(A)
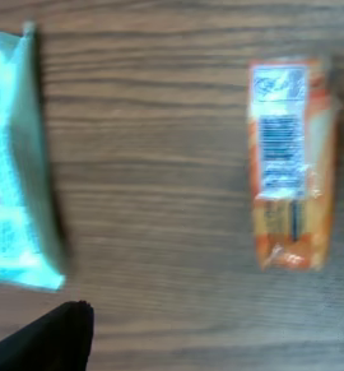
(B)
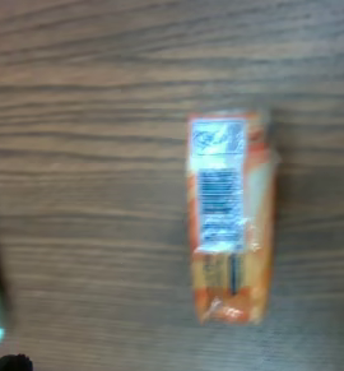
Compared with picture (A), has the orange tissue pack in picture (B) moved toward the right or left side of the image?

left

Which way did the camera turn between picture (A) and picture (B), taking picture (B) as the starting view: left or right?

left

